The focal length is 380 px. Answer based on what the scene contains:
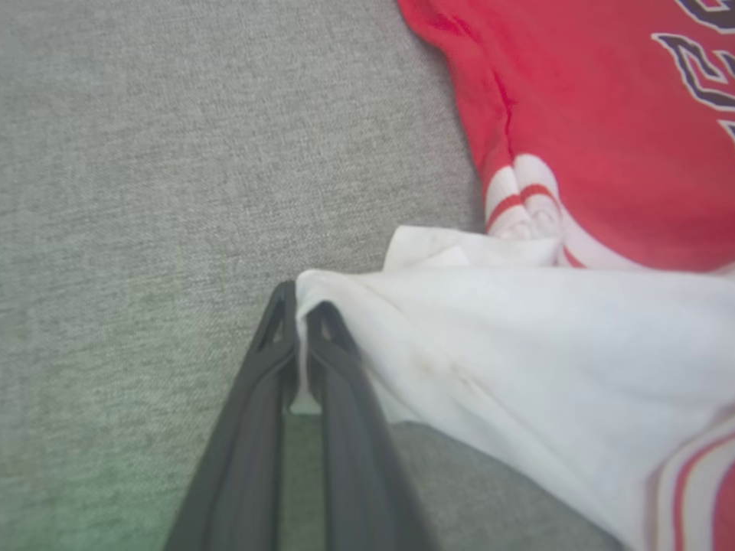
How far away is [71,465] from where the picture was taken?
0.079 metres

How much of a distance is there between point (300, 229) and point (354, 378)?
5.0cm

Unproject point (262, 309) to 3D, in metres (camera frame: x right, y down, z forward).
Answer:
(-0.028, 0.009, 0.097)

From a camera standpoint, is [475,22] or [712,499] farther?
[475,22]

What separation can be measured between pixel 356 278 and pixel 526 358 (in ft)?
0.149

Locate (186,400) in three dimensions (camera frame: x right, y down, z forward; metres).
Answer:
(-0.044, 0.031, 0.087)

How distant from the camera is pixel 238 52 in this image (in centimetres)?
12.5

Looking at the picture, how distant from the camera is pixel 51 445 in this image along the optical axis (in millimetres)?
79

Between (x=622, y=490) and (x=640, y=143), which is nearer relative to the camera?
(x=622, y=490)

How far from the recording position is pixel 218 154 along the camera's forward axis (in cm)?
10.9

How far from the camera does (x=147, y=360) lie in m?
0.088

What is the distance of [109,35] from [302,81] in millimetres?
75

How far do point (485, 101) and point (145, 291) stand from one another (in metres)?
0.116

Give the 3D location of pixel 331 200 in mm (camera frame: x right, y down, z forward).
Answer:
(-11, -22, 110)

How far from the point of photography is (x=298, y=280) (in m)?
0.094

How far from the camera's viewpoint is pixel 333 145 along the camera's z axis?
11.7 cm

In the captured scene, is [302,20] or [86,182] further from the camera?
[302,20]

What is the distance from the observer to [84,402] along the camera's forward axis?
83mm

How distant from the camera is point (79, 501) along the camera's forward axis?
7.7 centimetres

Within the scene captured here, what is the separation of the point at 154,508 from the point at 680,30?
256mm
